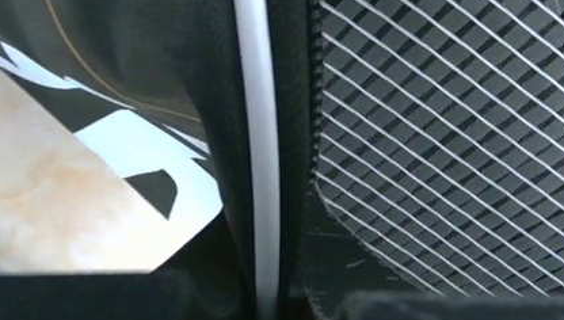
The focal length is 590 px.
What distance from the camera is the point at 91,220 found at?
0.860ft

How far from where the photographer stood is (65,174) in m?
0.255

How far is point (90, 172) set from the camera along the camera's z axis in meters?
0.257

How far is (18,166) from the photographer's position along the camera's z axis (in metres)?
0.249
